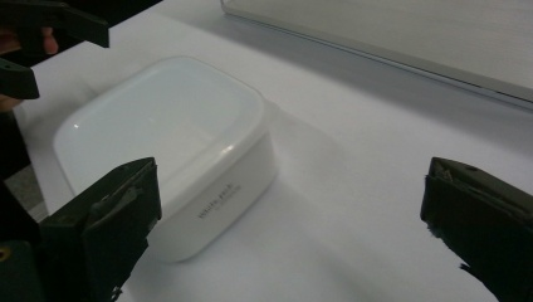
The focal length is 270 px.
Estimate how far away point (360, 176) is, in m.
0.189
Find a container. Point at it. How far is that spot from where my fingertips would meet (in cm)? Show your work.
Where the fingertips would meet: at (287, 166), depth: about 11.2 cm
Container: at (170, 137), depth: about 16.7 cm
Forward = object depth - fingertip depth = 16.7 - 11.2 = 5.5 cm
Right of the fingertips: about -6.7 cm
Down from the fingertips: about -1.4 cm
Straight-line distance = sqrt(forward^2 + right^2 + down^2) = sqrt(5.5^2 + (-6.7)^2 + (-1.4)^2) = 8.8 cm
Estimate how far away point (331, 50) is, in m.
0.288
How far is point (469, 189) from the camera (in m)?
0.072
